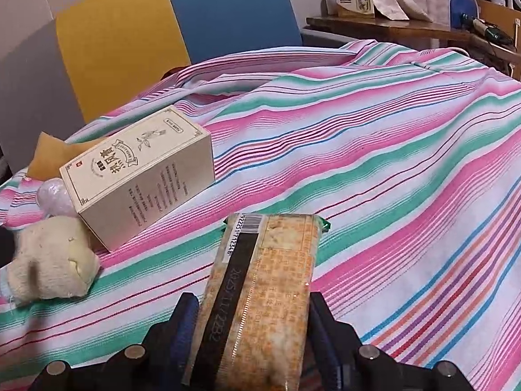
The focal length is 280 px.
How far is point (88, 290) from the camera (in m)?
0.152
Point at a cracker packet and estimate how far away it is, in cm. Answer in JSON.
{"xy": [245, 360], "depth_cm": 9.0}
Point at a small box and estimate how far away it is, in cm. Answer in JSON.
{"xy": [148, 169], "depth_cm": 14.9}
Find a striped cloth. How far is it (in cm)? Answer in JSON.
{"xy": [466, 203], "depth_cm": 13.8}
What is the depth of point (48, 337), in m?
0.128
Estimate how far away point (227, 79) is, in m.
0.340
